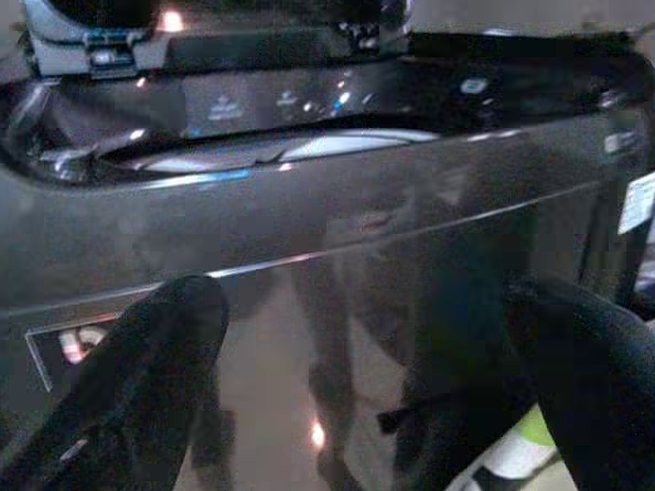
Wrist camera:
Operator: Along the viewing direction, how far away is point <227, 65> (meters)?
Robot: 0.57 meters.
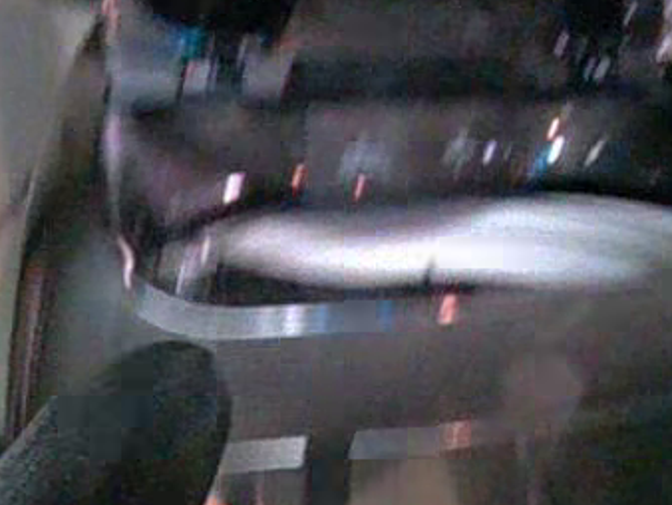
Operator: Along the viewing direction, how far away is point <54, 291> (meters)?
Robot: 0.27 meters.
